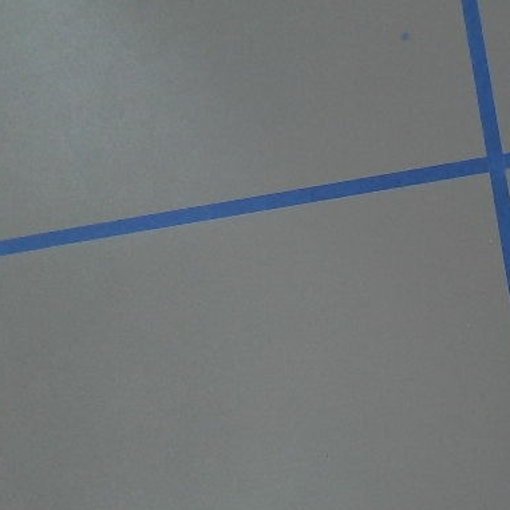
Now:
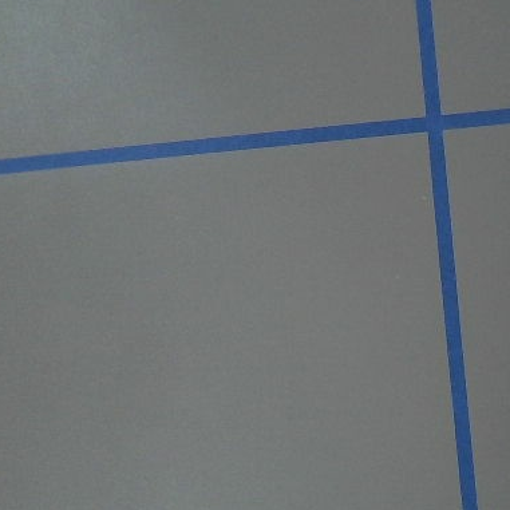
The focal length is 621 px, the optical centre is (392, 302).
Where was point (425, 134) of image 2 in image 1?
[486, 174]
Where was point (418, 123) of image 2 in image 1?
[479, 164]
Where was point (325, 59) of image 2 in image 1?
[378, 105]
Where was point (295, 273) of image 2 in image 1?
[360, 329]
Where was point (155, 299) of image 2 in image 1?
[218, 363]
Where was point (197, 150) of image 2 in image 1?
[251, 208]
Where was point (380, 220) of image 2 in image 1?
[445, 267]
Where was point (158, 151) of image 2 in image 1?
[212, 212]
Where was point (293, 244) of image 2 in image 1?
[356, 298]
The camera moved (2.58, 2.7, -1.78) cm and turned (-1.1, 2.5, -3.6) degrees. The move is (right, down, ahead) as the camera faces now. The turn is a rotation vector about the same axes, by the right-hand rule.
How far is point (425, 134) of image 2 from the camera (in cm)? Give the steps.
Same point in image 1: (486, 174)
Lens distortion: small
Corrected for the turn = (486, 174) rotated by (1.1, -2.5, 3.6) degrees = (467, 168)
Parallax in x = 467 - 425 = 42 px
Pixels from centre = 467 - 392 = 75 px
Depth = (focal length * move right - pixels from centre * move ahead) / parallax = (621 * 2.58 - 75 * (-1.78)) / 42 = (1602.18 - (-133.5)) / 42 = 1735.68 / 42 = 41.3 cm
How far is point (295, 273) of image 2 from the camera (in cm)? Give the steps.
Same point in image 1: (360, 329)
Lens distortion: small
Corrected for the turn = (360, 329) rotated by (1.1, -2.5, 3.6) degrees = (332, 314)
Parallax in y = 314 - 273 = 41 px
Pixels from centre = 314 - 302 = 12 px
Depth = (focal length * move down - pixels from centre * move ahead) / parallax = (621 * 2.7 - 12 * (-1.78)) / 41 = (1676.7 - (-21.36)) / 41 = 1698.06 / 41 = 41.4 cm
